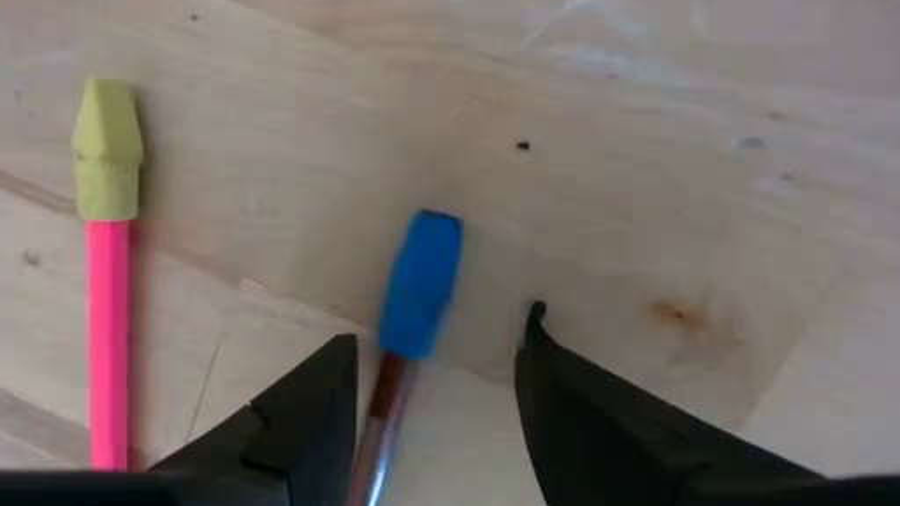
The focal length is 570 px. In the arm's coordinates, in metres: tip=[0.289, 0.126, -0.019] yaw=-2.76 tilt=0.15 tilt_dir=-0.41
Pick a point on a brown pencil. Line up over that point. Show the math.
Brown pencil: at (384, 413)
Spot straight below the gripper: (437, 354)
Gap right in the image ≈ -0.009 m
Gap up in the image ≈ -0.010 m
Image right, in the arm's axes = (cos(yaw), sin(yaw)) = (cos(-2.76), sin(-2.76)) = (-0.928, -0.372)
Image up, in the arm's axes = (-sin(yaw), cos(yaw)) = (0.372, -0.928)
Move = gap right × image right + gap up × image up = -0.009 × (-0.928, -0.372) + (-0.010) × (0.372, -0.928) = (0.005, 0.013) m
Goal = tip + move = (0.289, 0.126) + (0.005, 0.013) = (0.294, 0.139) m
Length of the move = √(0.005² + 0.013²) = 0.014 m
Lined up before the move (within 0.02 m)? 0.014 < 0.02, so yes
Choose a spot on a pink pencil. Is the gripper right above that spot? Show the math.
Pink pencil: at (106, 318)
Spot straight below the gripper: (437, 354)
Gap right in the image ≈ -0.060 m
Gap up in the image ≈ 0.008 m
Image right, in the arm's axes = (cos(yaw), sin(yaw)) = (cos(-2.76), sin(-2.76)) = (-0.928, -0.372)
Image up, in the arm's axes = (-sin(yaw), cos(yaw)) = (0.372, -0.928)
Move = gap right × image right + gap up × image up = -0.060 × (-0.928, -0.372) + 0.008 × (0.372, -0.928) = (0.059, 0.015) m
Goal = tip + move = (0.289, 0.126) + (0.059, 0.015) = (0.348, 0.141) m
Length of the move = √(0.059² + 0.015²) = 0.061 m
Lined up (within 0.02 m)? 0.061 ≥ 0.02, so no
